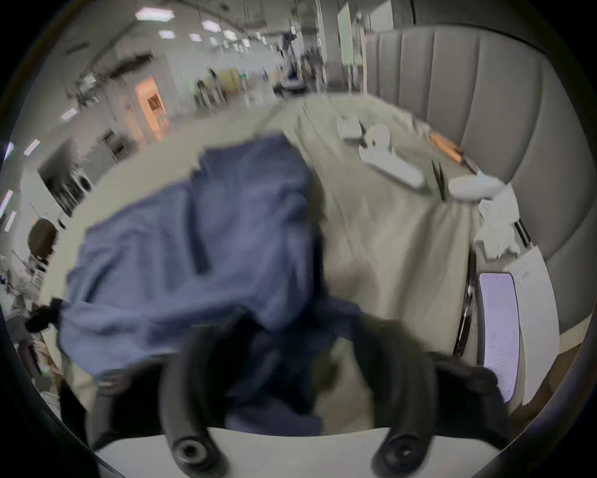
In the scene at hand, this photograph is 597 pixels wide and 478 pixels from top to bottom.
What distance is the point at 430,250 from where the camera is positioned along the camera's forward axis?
5.74 inches
